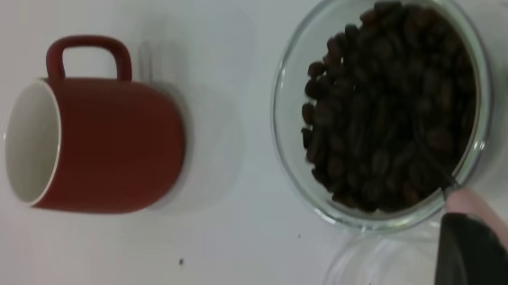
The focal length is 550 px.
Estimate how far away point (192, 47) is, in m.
0.387
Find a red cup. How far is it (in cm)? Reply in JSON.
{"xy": [95, 145], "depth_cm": 32.3}
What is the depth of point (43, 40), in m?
0.546
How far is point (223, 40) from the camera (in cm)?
36.5
